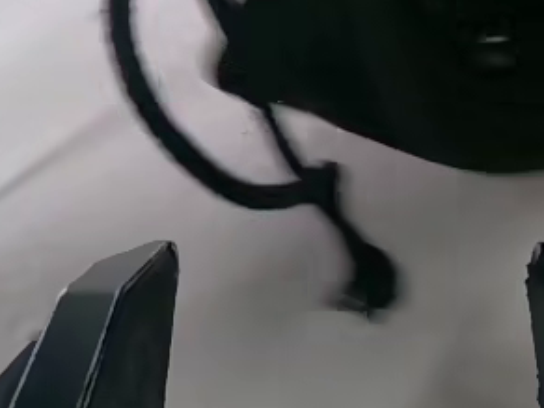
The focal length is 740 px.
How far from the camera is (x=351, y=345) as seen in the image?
13.5cm

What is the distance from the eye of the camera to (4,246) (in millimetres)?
207

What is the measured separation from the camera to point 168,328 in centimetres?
9.4

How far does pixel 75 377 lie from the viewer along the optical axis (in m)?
0.067

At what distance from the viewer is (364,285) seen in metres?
0.144

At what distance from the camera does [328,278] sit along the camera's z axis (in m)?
0.146

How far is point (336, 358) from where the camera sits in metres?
0.134

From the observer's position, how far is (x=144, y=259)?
0.089 m
